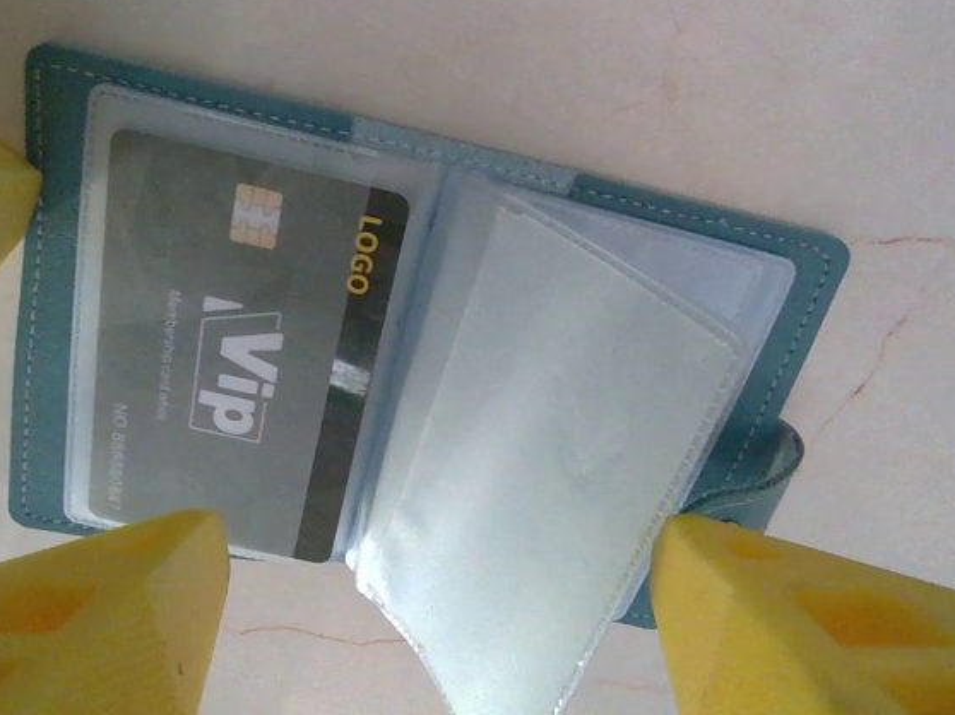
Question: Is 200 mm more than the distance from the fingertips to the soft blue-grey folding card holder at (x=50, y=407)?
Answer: Yes

